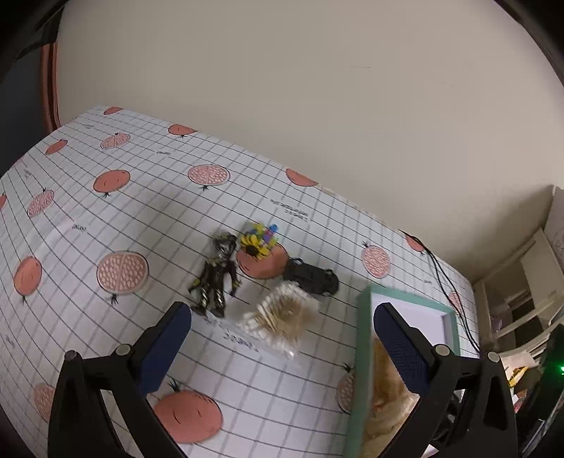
Of point (x=191, y=332) and point (x=408, y=348), the more distant from the viewpoint is point (x=191, y=332).
Measured from the camera, the closer of point (x=446, y=285) and point (x=100, y=172) is point (x=100, y=172).
Taking depth into account, point (x=265, y=423) and point (x=446, y=285) are 45 cm apart.
Along the camera's viewing axis, point (x=166, y=398) is 15 cm out.
Point (x=273, y=251) is at a depth of 29 cm.
Measured from the camera, point (x=265, y=423) is 16 cm away.
